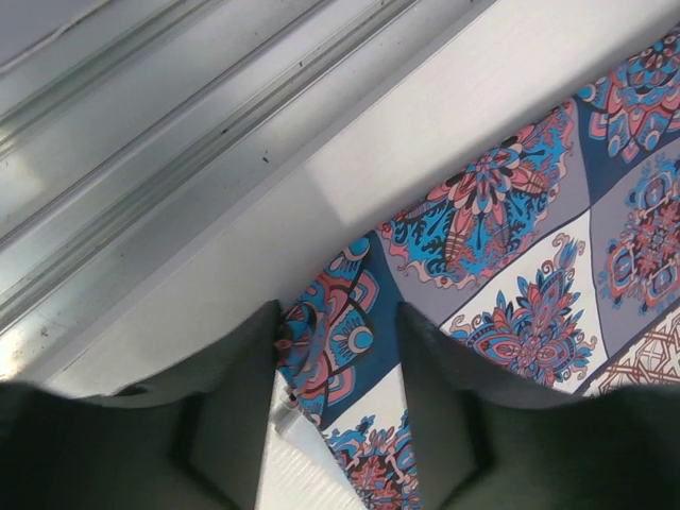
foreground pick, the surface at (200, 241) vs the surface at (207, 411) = The surface at (207, 411)
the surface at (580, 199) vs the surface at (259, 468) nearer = The surface at (259, 468)
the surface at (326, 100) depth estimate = 6.0in
